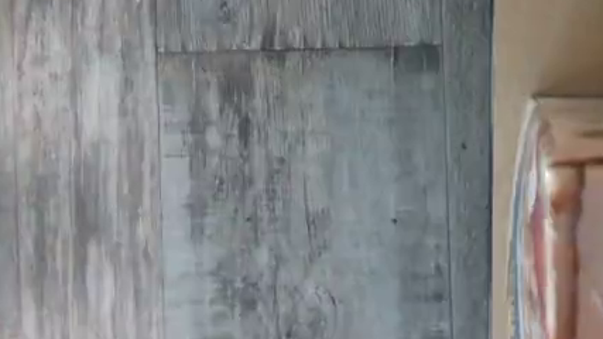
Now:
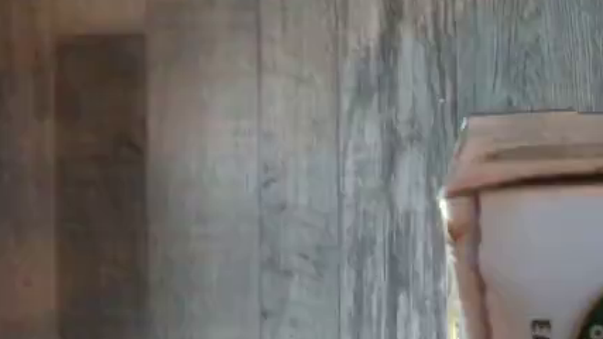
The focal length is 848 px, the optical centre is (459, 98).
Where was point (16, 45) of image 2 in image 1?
out of view
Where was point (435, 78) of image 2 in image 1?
out of view
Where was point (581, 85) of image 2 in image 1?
out of view
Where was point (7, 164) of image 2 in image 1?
out of view
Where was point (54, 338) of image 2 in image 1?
out of view
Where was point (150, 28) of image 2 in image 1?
out of view
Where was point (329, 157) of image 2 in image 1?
[2, 72]
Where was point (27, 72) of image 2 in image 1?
out of view
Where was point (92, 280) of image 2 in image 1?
out of view
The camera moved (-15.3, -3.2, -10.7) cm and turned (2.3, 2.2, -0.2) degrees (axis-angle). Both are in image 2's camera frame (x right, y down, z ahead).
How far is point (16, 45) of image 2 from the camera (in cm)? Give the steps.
Match in image 1: out of view, so can't triangulate
Depth by eye: about 51.0 cm
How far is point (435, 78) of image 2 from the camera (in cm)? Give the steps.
Match in image 1: out of view, so can't triangulate
Depth by eye: about 50.0 cm
